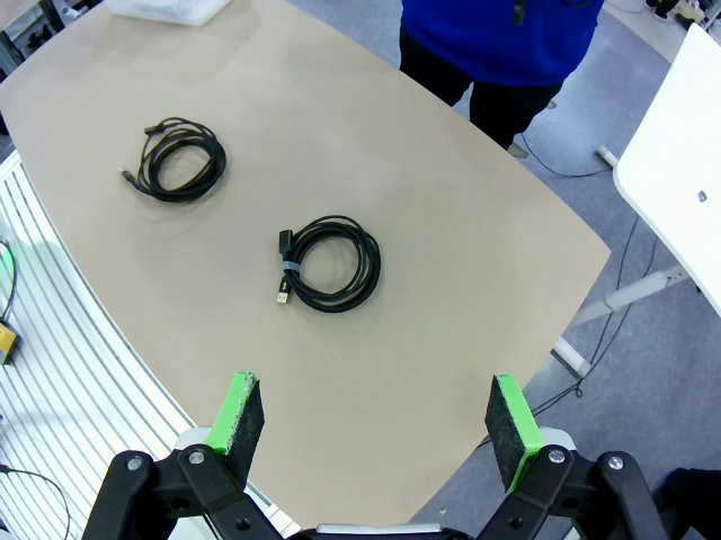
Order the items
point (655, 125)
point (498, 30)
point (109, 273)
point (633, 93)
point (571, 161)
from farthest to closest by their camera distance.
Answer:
point (633, 93) > point (571, 161) > point (655, 125) > point (498, 30) > point (109, 273)

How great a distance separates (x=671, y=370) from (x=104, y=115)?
2.188 m

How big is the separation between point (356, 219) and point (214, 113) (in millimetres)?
299

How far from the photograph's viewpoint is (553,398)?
4.583 ft

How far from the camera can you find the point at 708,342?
1.504m

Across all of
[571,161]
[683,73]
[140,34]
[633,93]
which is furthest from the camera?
[633,93]

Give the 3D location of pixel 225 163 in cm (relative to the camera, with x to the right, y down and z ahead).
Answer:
(-19.6, -16.7, 55.3)

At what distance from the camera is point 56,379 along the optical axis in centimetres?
58.2

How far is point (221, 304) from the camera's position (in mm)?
505

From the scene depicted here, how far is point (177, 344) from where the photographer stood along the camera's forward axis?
484 millimetres

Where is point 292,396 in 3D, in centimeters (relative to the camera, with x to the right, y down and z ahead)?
(-8.4, 14.3, 47.9)

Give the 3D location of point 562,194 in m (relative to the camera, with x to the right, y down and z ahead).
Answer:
(0.909, -0.384, 1.665)

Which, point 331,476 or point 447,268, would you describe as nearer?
point 331,476

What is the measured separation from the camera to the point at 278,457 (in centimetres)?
45.5

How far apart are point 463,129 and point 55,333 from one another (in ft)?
2.664

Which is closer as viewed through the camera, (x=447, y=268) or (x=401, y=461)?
(x=401, y=461)

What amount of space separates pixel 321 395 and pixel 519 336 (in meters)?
0.274

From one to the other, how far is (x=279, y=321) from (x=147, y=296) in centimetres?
18.9

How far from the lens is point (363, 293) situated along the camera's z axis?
0.503m

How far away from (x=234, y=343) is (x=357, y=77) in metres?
0.471

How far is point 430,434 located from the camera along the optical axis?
1.566 ft

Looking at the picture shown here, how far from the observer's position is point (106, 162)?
55.4 cm

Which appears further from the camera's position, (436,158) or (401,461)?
(436,158)
